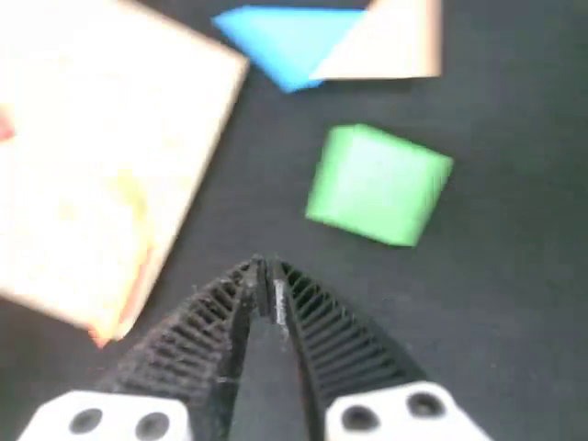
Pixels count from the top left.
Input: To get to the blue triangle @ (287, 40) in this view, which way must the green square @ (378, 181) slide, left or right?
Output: left
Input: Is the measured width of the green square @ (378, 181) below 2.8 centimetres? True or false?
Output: false
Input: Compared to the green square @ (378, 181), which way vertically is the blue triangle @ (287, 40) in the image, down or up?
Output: up
